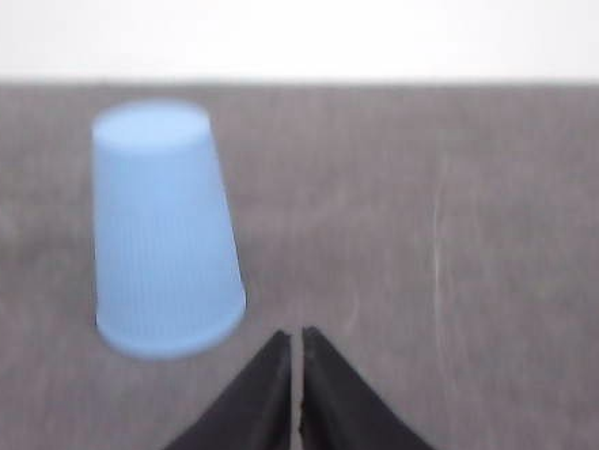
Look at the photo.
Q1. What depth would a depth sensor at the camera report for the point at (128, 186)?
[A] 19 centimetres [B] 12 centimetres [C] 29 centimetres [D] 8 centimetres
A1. C

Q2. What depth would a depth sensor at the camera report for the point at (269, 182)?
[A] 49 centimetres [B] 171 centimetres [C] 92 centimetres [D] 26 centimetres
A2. A

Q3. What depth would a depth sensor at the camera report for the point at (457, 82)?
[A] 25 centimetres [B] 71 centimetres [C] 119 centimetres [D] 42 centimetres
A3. B

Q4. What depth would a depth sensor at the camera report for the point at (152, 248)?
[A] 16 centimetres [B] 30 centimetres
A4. B

